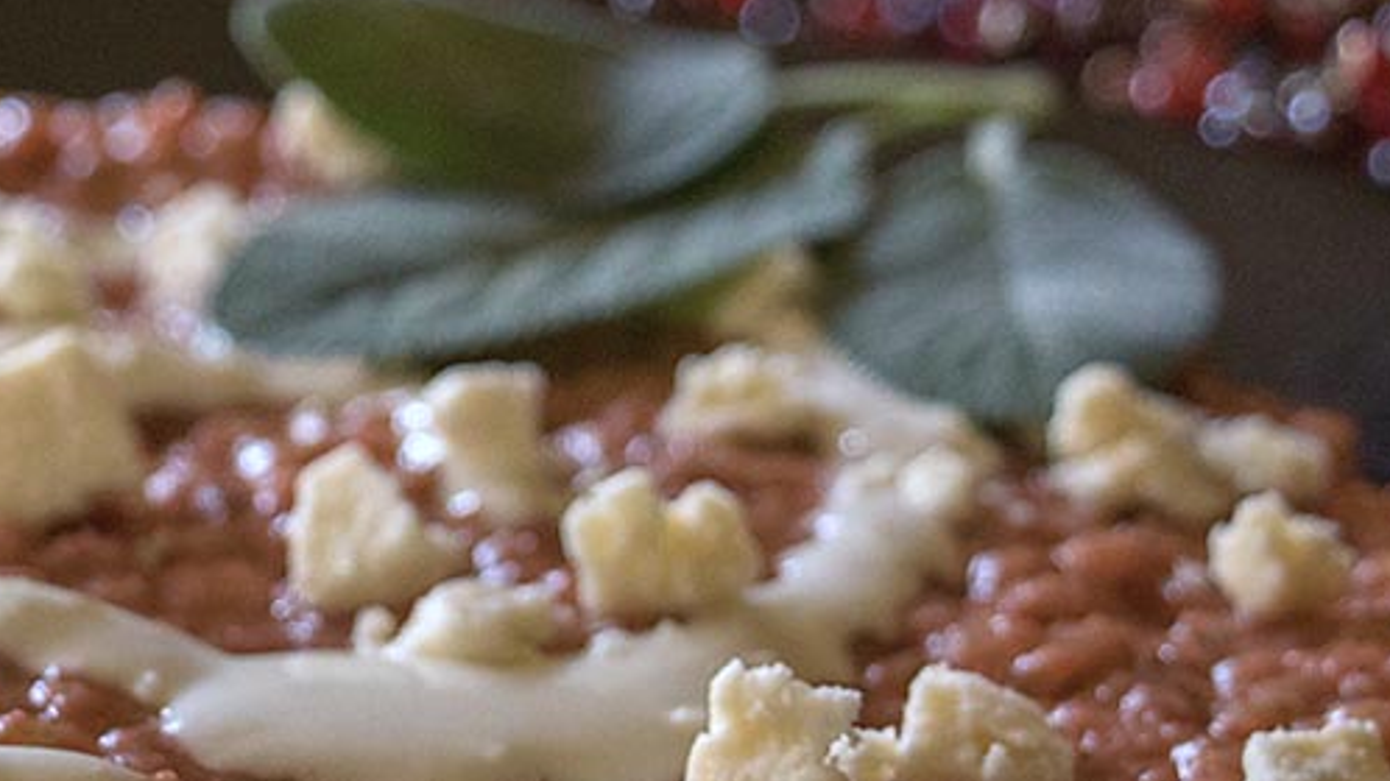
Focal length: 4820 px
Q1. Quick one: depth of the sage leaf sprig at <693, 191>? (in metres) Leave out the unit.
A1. 0.534

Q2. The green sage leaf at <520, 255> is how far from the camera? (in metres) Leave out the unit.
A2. 0.525

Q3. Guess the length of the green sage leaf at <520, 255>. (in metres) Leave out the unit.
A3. 0.071

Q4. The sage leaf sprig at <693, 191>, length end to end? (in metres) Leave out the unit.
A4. 0.108

